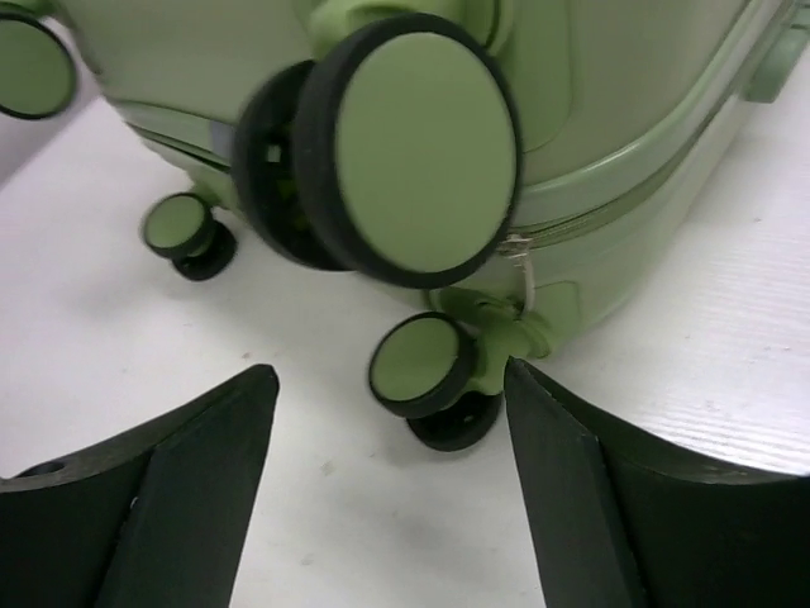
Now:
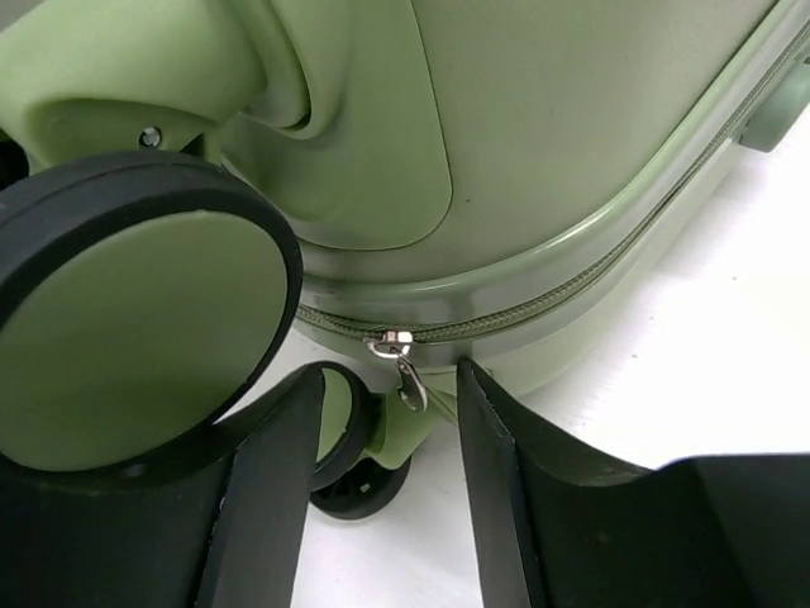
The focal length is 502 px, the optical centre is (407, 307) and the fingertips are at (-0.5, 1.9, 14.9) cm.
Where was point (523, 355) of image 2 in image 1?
[604, 263]
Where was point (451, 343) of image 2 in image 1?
[557, 245]
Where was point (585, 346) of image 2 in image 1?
[644, 269]
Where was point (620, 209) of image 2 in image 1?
[675, 122]
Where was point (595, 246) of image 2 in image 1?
[660, 150]
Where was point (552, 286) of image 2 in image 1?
[631, 185]
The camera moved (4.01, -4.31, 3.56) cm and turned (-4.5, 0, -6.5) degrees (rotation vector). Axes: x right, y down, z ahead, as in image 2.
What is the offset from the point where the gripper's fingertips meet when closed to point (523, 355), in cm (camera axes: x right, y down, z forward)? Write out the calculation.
Match in image 1: (604, 263)
Lens distortion: small
Corrected for the turn = (604, 263) rotated by (4.5, 0, 6.5) degrees = (612, 246)
Parallax in y = 246 - 355 = -109 px
Pixels from centre = 246 - 307 = -61 px
Depth = (focal length · move down - pixels from centre · move ahead) / parallax = (502 · (-4.31) - (-61) · 3.56) / (-109) = (-2163.62 - (-217.16)) / (-109) = -1946.46 / (-109) = 17.9 cm
Right of the camera = (x - centre x) · depth / focal length = (523 - 407) · 17.9 / 502 = 4.1 cm
Down from the camera = (y - centre y) · depth / focal length = (355 - 307) · 17.9 / 502 = 1.7 cm
From the fingertips = (right, down, depth) - fingertips = (4.1, 1.7, 17.9) - (-0.5, 1.9, 14.9) = (4.6, -0.2, 3.0) cm
Between the fingers? no
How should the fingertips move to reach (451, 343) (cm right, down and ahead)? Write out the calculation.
Match in image 1: (557, 245)
Lens distortion: small
Corrected for the turn = (557, 245) rotated by (4.5, 0, 6.5) degrees = (567, 222)
Parallax in y = 222 - 343 = -121 px
Pixels from centre = 222 - 307 = -85 px
Depth = (focal length · move down - pixels from centre · move ahead) / parallax = (502 · (-4.31) - (-85) · 3.56) / (-121) = (-2163.62 - (-302.6)) / (-121) = -1861.02 / (-121) = 15.4 cm
Right of the camera = (x - centre x) · depth / focal length = (451 - 407) · 15.4 / 502 = 1.3 cm
Down from the camera = (y - centre y) · depth / focal length = (343 - 307) · 15.4 / 502 = 1.1 cm
From the fingertips = (right, down, depth) - fingertips = (1.3, 1.1, 15.4) - (-0.5, 1.9, 14.9) = (1.8, -0.8, 0.5) cm
Between the fingers? maybe
